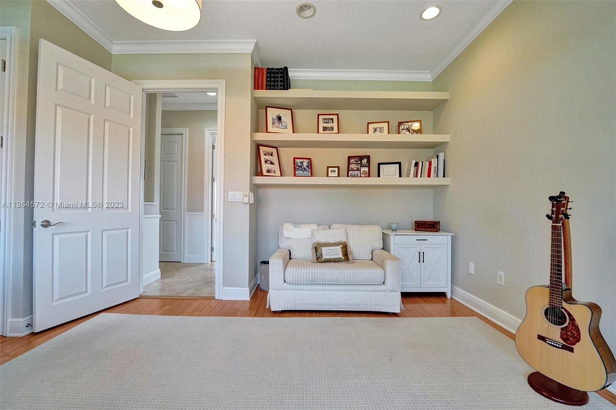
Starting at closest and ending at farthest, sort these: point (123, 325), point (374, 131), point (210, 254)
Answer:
point (123, 325), point (374, 131), point (210, 254)

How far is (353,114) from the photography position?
329 centimetres

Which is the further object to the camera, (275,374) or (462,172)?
(462,172)

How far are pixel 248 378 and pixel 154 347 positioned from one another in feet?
2.62

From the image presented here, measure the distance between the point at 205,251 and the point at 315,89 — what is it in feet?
10.5

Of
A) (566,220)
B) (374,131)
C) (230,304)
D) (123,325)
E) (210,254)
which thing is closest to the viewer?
(566,220)

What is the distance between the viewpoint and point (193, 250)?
4.35 m

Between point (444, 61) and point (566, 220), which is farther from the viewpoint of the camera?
point (444, 61)

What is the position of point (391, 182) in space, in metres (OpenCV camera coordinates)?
(1.00, -0.26, 2.95)

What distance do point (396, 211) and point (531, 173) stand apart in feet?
5.10

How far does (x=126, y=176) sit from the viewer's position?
2.49 m

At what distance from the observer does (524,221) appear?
1.92 m

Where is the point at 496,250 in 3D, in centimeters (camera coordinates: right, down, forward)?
(168, 40, 220)

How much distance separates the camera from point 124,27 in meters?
2.41

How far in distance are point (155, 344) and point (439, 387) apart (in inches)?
73.0

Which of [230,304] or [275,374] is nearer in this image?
[275,374]

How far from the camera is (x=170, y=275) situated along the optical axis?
11.7 feet

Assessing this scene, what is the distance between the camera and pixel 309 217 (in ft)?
10.8

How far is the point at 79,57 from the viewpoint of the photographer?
215 centimetres

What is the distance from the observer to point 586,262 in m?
1.50

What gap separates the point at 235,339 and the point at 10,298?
5.82 feet

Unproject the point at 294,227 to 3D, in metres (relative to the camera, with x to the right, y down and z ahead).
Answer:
(-0.16, 0.27, 2.89)

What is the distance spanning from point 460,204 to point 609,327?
59.1 inches
